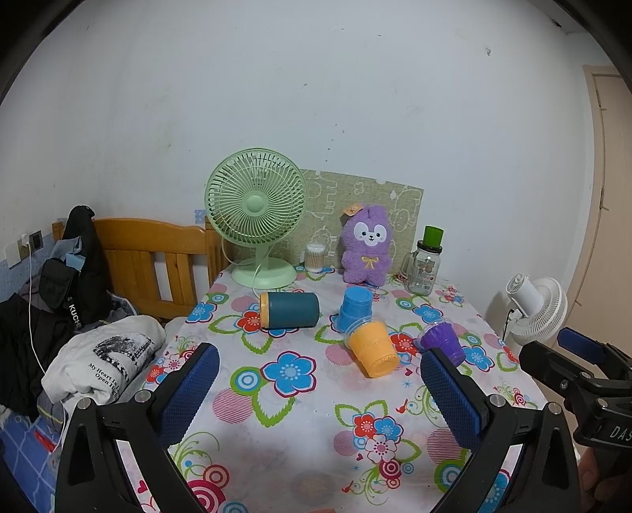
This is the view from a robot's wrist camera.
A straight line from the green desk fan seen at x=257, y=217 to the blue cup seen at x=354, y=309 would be 260 millimeters long.
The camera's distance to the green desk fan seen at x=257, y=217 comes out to 468 millimeters.
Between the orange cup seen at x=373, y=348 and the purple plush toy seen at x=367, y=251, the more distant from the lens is the purple plush toy.
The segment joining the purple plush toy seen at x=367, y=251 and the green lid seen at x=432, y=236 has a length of 177 millimeters.
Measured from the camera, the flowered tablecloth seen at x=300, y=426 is 264 millimeters away.
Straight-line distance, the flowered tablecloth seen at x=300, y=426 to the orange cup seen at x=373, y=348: 155 millimeters.
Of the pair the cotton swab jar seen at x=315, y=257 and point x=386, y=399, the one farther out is the cotton swab jar seen at x=315, y=257.
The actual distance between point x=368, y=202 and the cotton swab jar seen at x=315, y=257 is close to 223 millimeters.
